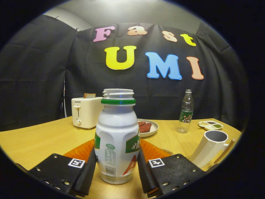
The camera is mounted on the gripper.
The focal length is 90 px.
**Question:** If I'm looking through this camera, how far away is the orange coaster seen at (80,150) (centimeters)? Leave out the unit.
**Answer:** 8.0

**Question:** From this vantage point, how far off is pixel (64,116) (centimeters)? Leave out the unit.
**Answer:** 77.4

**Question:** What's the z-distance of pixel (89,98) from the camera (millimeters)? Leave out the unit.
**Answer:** 395

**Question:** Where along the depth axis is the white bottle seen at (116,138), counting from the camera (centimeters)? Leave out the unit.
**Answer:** 8.0

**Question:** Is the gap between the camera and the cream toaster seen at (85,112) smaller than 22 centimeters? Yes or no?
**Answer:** No

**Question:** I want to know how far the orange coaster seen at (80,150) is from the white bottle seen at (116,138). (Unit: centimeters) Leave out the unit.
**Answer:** 5.5

